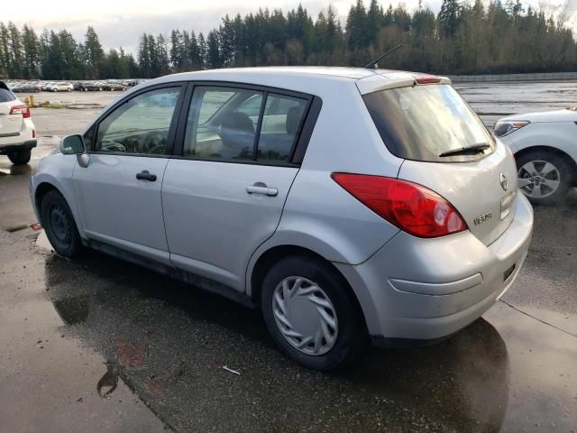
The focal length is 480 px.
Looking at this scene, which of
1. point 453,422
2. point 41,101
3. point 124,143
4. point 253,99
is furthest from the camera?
point 41,101

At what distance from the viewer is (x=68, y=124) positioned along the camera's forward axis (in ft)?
61.0

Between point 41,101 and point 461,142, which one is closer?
point 461,142

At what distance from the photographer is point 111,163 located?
12.3 ft

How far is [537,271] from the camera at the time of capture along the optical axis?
4.19m

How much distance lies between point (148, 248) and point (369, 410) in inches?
78.2

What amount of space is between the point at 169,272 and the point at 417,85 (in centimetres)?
217

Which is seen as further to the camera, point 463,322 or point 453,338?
point 453,338

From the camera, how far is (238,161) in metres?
2.96

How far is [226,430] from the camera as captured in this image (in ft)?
7.82

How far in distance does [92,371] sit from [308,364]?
1294 mm

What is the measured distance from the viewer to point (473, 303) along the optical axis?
2.46 metres

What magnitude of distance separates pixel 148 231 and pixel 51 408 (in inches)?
53.3

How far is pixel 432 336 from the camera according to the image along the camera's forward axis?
2.42 metres

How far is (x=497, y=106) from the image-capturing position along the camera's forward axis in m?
19.4

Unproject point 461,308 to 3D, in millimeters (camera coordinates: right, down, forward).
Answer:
(854, 452, 2395)

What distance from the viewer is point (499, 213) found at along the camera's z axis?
280 cm

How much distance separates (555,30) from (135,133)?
82.3 meters

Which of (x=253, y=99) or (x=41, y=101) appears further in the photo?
(x=41, y=101)

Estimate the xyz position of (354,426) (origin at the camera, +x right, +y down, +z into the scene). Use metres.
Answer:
(0.33, 1.04, 2.39)

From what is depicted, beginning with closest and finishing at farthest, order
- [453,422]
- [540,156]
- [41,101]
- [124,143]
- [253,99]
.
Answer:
[453,422] < [253,99] < [124,143] < [540,156] < [41,101]

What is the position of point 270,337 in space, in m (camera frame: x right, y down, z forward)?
(-0.12, 0.81, 3.22)

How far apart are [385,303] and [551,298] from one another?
2023 mm
